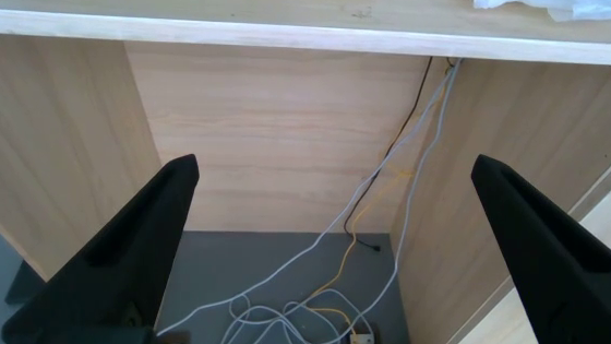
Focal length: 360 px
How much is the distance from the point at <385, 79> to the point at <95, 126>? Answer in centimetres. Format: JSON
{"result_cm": 62.2}
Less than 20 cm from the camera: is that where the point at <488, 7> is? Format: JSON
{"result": false}
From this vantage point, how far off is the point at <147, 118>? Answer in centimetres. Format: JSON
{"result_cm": 94.3}
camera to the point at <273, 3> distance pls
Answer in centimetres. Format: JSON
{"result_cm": 33.2}
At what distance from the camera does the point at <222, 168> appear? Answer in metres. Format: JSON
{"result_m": 1.070}
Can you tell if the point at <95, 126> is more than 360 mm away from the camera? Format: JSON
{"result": true}
